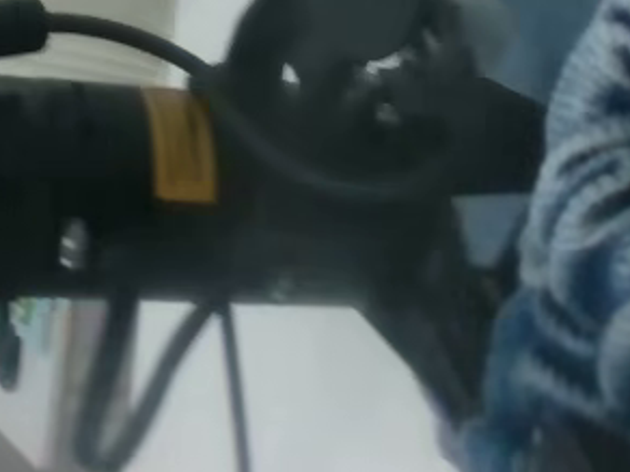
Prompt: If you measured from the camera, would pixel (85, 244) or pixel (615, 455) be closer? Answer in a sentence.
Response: It's pixel (615, 455).

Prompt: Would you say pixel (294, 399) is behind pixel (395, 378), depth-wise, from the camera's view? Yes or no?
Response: yes

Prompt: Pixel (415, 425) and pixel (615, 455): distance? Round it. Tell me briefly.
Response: Somewhere around 47 cm.

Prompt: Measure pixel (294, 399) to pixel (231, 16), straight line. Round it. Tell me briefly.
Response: About 30 cm apart.

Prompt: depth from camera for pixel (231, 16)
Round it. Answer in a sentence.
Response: I'd estimate 87 cm.

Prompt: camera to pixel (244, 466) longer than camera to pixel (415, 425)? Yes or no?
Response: yes

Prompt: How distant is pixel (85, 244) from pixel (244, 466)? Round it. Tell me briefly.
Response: Roughly 45 cm in a straight line.

